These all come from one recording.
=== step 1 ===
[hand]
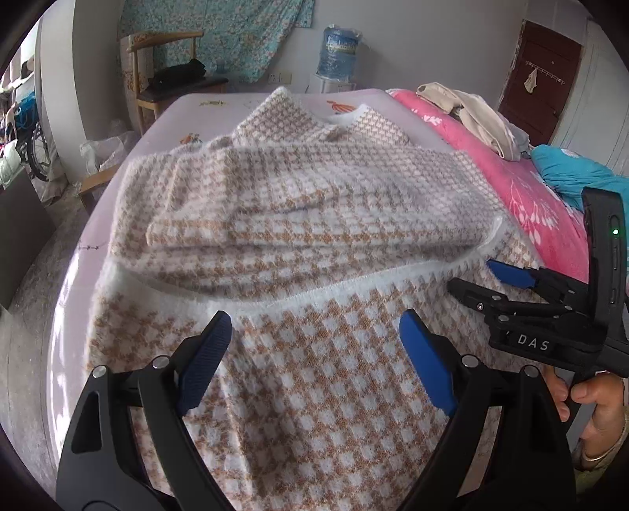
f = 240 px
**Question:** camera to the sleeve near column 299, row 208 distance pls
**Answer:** roughly 18.8 cm

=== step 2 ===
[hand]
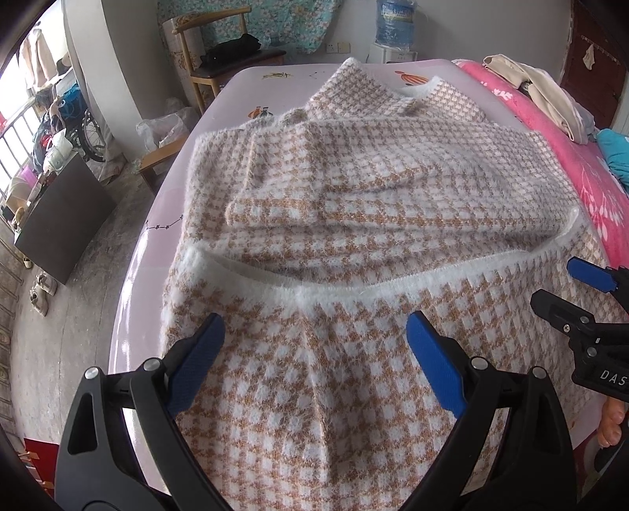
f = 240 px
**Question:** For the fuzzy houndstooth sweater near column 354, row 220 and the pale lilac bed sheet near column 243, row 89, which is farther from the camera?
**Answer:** the pale lilac bed sheet

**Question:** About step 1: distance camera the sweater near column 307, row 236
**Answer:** roughly 16.5 cm

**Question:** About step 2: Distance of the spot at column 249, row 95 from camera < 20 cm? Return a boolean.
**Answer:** false

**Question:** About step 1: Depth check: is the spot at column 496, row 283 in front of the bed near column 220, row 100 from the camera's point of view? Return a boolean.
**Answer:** true

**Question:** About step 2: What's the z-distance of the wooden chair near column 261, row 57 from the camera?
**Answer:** roughly 79.6 cm

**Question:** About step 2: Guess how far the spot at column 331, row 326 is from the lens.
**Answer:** roughly 13.0 cm

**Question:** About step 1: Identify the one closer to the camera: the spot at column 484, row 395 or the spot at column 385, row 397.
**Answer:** the spot at column 484, row 395

